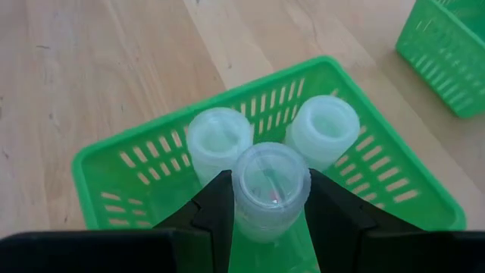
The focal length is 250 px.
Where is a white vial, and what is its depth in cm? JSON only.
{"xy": [220, 136], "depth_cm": 11.0}
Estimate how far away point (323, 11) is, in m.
0.251
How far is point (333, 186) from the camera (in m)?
0.085
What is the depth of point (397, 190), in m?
0.128
